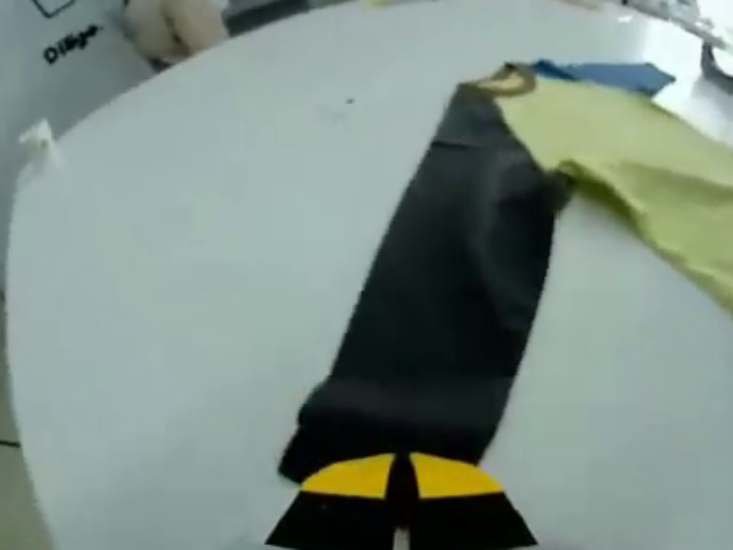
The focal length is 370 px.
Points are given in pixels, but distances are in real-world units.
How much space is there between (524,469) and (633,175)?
1.016 feet

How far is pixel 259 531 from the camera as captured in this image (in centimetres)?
15.8

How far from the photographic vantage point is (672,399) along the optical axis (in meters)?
0.170

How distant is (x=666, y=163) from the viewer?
1.034 feet

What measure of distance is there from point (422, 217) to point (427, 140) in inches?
4.57

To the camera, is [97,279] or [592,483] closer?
[592,483]

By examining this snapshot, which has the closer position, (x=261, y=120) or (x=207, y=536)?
(x=207, y=536)

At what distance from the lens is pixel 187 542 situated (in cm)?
15.3

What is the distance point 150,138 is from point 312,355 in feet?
1.448

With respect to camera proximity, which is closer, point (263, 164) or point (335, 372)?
point (335, 372)

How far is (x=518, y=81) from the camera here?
0.432m

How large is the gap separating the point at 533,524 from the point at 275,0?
2351 mm

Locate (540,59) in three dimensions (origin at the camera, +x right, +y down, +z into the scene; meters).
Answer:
(0.265, -0.346, 0.476)

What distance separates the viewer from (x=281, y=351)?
0.742ft

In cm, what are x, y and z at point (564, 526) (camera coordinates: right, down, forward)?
(10.0, 12.9, 14.1)

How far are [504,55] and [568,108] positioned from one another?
0.689 ft

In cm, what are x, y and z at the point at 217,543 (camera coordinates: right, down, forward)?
(-8.5, 14.3, 15.3)

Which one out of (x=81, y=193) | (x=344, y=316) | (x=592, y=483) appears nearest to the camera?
(x=592, y=483)

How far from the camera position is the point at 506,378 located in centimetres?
19.8

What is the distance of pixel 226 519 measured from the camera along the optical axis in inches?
6.38

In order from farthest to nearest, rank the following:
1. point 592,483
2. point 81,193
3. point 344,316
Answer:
point 81,193
point 344,316
point 592,483

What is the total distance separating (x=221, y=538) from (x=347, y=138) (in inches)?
14.15

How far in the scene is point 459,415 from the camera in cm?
18.8
